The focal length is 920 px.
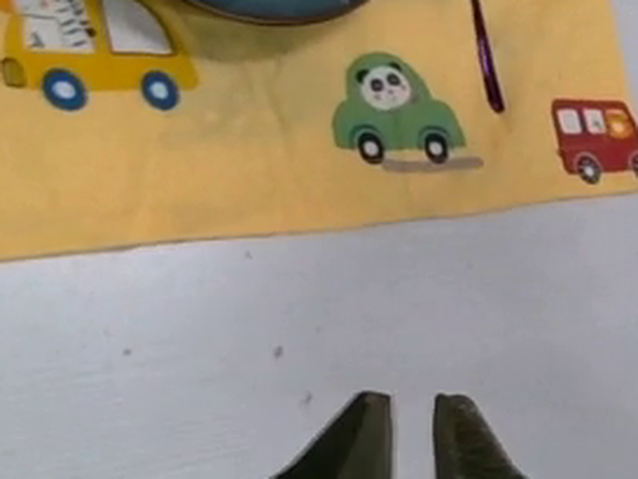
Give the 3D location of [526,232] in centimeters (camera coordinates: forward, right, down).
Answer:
(52.9, 12.2, -0.4)

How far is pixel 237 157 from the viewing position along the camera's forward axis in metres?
0.440

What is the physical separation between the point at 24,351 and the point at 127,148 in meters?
0.098

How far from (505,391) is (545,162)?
14.6cm

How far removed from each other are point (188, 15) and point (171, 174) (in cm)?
7.8

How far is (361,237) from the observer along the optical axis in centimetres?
46.7

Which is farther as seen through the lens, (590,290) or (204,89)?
(590,290)

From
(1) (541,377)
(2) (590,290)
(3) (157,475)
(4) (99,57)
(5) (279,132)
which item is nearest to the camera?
(3) (157,475)

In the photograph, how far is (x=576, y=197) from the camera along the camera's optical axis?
55.6cm

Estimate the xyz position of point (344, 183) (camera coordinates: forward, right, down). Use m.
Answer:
(0.467, 0.014, -0.028)

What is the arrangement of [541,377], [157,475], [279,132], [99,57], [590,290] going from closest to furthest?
[157,475] < [99,57] < [279,132] < [541,377] < [590,290]

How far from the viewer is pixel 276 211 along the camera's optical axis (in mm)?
444

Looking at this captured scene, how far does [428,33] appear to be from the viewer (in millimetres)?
519

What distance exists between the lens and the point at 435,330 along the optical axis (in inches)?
18.88

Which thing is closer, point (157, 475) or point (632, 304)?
point (157, 475)

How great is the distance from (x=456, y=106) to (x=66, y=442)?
27.8cm

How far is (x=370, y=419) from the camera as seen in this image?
12.8cm

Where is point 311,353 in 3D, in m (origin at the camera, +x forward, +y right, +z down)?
(0.438, -0.003, 0.055)

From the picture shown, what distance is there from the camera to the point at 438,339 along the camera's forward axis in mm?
479

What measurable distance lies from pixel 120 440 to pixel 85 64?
0.160m

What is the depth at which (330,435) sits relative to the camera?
121 mm

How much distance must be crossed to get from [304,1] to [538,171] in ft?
0.592

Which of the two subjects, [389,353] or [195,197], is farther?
[389,353]
